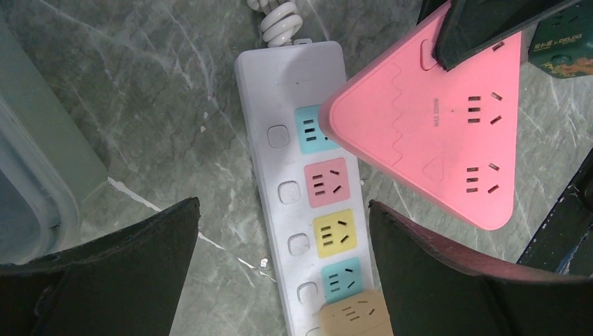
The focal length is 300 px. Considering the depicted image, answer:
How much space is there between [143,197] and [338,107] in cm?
16.0

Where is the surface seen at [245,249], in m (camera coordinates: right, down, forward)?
(-0.042, 0.067, 0.252)

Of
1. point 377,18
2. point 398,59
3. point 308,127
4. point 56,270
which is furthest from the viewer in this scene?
point 377,18

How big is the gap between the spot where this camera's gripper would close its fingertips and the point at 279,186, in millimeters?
72

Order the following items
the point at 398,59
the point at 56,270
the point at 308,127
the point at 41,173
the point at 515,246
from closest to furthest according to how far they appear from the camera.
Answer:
the point at 56,270 → the point at 41,173 → the point at 398,59 → the point at 308,127 → the point at 515,246

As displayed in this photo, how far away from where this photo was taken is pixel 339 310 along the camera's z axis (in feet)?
0.77

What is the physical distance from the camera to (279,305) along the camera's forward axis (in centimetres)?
26.8

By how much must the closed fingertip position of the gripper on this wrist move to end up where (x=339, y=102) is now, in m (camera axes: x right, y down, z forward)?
(0.029, -0.053, 0.012)

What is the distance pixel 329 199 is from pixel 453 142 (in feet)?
0.32

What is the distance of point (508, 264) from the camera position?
0.07 m

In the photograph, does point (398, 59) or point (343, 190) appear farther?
point (343, 190)

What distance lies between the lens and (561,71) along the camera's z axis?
0.30 meters

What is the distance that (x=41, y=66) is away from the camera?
197 mm

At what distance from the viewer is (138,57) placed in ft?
0.69

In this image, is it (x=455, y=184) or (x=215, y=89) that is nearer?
(x=455, y=184)

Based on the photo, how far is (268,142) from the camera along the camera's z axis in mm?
215

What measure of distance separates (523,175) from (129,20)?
0.40m

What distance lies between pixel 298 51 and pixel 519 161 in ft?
0.91

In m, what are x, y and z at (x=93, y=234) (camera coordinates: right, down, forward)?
(-0.148, 0.047, 0.219)

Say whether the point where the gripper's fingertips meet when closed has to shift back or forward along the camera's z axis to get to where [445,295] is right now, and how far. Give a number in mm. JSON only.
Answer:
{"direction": "back", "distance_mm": 75}

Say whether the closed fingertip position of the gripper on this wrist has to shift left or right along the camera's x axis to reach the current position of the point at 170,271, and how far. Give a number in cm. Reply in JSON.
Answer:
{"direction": "left", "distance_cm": 4.2}

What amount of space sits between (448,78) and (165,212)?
161mm

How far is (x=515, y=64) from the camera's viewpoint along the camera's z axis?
0.17 m

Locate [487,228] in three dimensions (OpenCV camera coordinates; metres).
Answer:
(0.119, 0.036, 0.185)

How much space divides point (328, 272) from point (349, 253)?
23mm

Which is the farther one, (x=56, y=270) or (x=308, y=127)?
(x=308, y=127)

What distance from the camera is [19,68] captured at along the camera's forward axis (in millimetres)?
166
